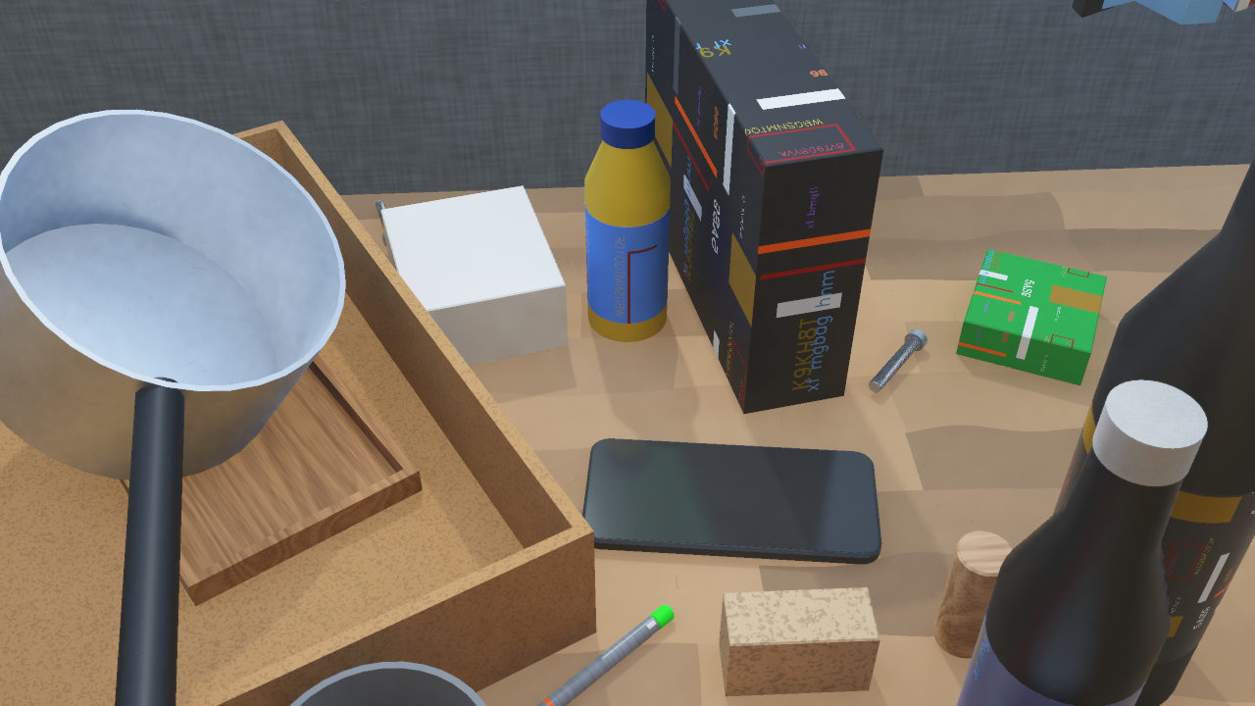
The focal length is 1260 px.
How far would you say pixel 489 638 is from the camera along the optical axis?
1.839ft

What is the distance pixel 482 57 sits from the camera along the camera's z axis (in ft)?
3.501

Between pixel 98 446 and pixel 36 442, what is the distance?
0.034 metres

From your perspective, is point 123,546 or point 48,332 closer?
point 48,332

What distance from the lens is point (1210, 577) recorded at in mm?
506

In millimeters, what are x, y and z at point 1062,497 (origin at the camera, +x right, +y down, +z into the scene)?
(187, 62, 539)

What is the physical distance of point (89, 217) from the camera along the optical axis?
70.0cm

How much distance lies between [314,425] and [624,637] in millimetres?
225

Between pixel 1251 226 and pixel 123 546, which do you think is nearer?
pixel 1251 226

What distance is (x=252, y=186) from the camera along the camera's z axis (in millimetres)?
694

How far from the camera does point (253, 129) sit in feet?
2.625

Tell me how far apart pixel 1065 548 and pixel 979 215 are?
1.561 ft

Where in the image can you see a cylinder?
[969, 591]

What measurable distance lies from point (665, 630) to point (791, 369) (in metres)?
0.173

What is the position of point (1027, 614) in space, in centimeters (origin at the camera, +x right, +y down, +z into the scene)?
(13.9, 9.1, 43.6)

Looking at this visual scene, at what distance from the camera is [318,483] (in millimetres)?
668

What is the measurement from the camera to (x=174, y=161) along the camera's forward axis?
0.684 m

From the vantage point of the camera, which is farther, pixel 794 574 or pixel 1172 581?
pixel 794 574
